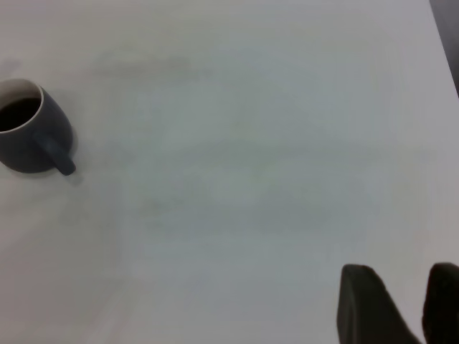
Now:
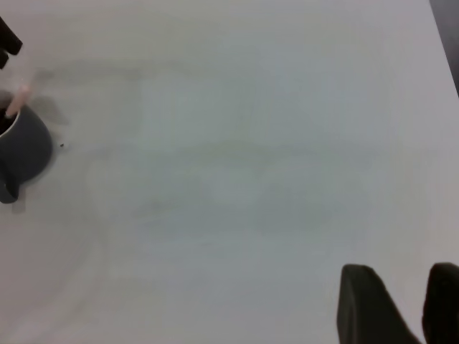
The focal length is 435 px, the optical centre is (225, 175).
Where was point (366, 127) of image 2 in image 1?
[365, 128]
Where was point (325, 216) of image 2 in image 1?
[325, 217]
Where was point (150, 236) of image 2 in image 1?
[150, 237]
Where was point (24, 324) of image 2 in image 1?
[24, 324]
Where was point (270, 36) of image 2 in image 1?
[270, 36]
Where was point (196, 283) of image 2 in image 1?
[196, 283]
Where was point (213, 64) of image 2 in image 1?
[213, 65]
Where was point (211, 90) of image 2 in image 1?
[211, 91]
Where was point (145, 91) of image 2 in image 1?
[146, 92]
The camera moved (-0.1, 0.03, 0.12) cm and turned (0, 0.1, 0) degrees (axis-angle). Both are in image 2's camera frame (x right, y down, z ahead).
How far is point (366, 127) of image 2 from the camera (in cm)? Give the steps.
In image 1: (365, 128)
Lens distortion: small
Corrected for the turn = (365, 128) rotated by (0, -0.1, 0) degrees = (364, 128)
Parallax in x = 364 - 366 = -2 px, too small to triangulate
Depth ~ 56.8 cm
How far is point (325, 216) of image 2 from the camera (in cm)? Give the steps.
In image 1: (325, 217)
Lens distortion: small
Corrected for the turn = (325, 217) rotated by (0, -0.1, 0) degrees = (324, 217)
Parallax in x = 324 - 325 = -1 px, too small to triangulate
Depth ~ 50.9 cm
